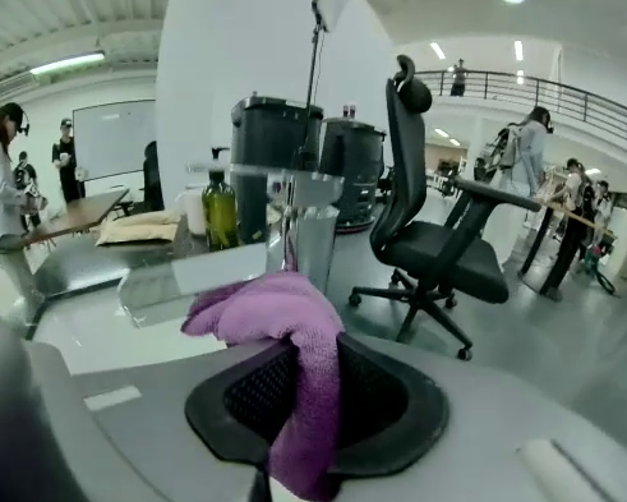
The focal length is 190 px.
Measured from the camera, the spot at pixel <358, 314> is 98.9cm away.
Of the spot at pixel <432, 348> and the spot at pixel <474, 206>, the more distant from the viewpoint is the spot at pixel <432, 348>.
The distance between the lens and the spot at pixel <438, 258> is 52.7cm.
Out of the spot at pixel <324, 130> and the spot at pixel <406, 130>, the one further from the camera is the spot at pixel <324, 130>.
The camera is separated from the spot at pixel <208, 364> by 6.8cm.
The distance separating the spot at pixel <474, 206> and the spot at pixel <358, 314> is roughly 75.8cm.
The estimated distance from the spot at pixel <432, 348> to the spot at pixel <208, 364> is 103.2cm.
